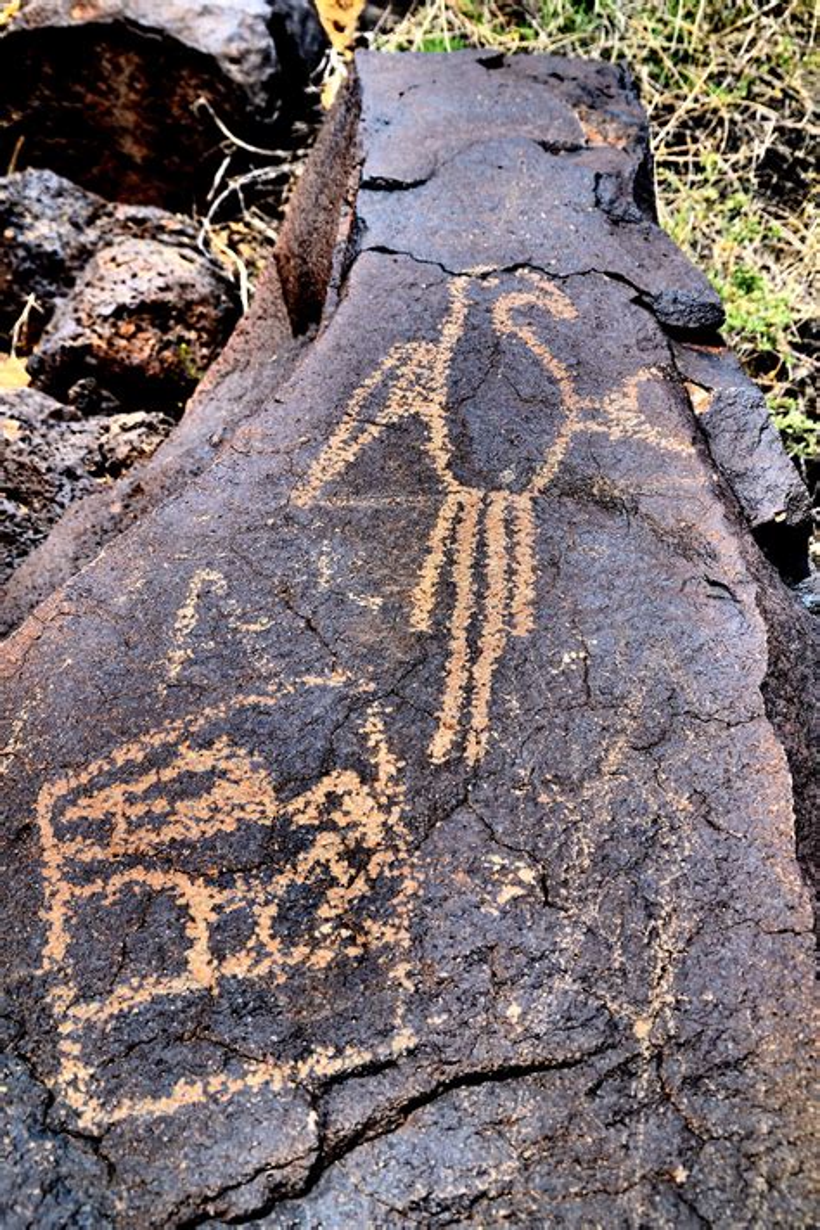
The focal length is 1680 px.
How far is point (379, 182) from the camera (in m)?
1.256
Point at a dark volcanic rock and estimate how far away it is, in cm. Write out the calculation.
Position in the image: (135, 329)
Edge pixels: (44, 388), (220, 274)
Span in the image = √((220 − 44)² + (388 − 274)²) = 210 px
Real span ≈ 18.0 cm
Distance from the camera = focal length × real span / span in the image = 1680 × 18.0 / 210 = 144.0 cm
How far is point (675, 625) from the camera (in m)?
0.968
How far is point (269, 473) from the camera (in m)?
1.054
